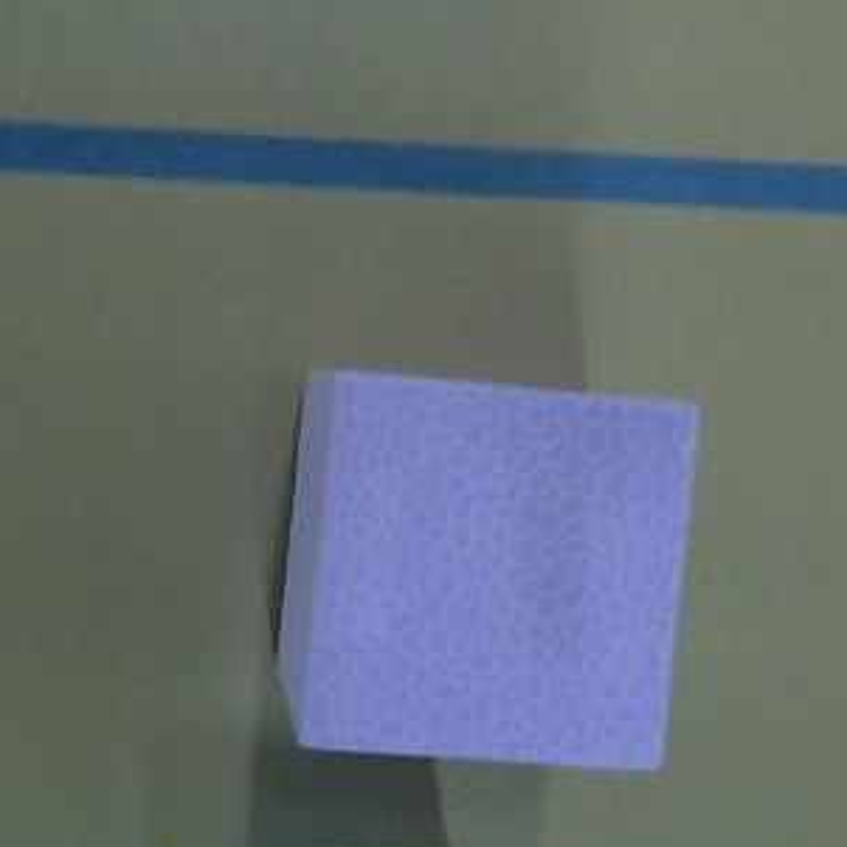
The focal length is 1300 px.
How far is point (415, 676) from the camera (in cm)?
21.0
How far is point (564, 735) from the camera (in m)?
0.212
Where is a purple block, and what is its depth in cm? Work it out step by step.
Position in the image: (488, 536)
Edges: (467, 756), (502, 386)
Apparent span = sqrt((502 - 467)**2 + (756 - 386)**2) = 372 px
Physical span ~ 6.0 cm
Depth = focal length * physical span / apparent span = 1300 * 6.0 / 372 = 21.0 cm
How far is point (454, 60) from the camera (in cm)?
26.9
